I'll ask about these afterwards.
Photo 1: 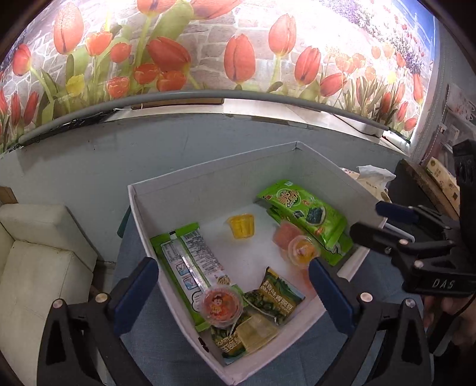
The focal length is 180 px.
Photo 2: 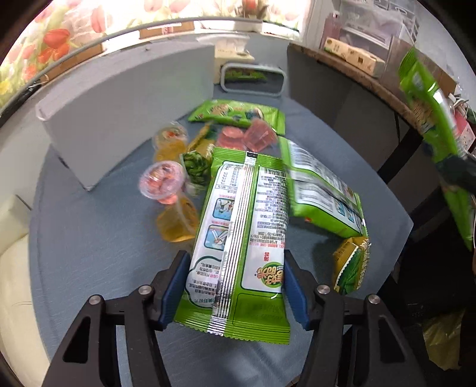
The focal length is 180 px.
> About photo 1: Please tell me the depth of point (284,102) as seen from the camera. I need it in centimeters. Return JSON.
{"answer_cm": 33.3}
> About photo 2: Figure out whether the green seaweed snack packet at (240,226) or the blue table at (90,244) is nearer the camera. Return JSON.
{"answer": "green seaweed snack packet"}
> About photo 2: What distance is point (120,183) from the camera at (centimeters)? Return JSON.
{"answer_cm": 20.6}
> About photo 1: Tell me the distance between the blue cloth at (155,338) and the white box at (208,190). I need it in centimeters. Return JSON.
{"answer_cm": 21.2}
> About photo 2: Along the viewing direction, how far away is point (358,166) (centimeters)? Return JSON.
{"answer_cm": 26.5}
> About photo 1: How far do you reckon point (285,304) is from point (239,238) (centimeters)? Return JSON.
{"answer_cm": 12.5}
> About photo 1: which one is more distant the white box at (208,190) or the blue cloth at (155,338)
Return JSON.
{"answer": "white box"}
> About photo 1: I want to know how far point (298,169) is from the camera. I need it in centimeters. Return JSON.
{"answer_cm": 32.5}
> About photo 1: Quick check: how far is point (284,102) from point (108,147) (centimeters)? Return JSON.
{"answer_cm": 42.0}
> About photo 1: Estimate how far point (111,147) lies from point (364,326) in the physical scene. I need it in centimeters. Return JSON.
{"answer_cm": 49.8}
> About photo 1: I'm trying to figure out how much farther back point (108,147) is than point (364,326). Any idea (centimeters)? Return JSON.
{"answer_cm": 30.6}
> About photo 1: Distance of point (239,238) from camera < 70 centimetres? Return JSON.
{"answer": true}
